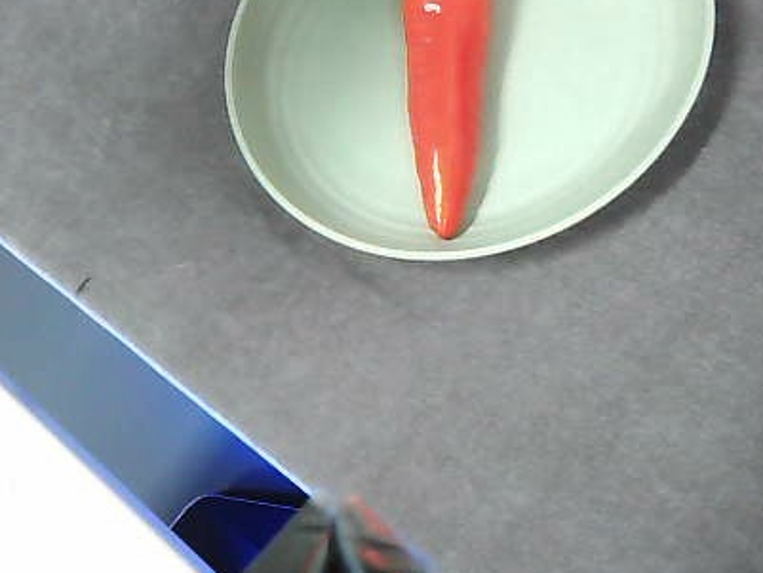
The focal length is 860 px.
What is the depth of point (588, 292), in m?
0.334
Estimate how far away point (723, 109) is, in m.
0.340
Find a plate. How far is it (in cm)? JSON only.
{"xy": [600, 50], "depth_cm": 35.5}
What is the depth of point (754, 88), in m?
0.339
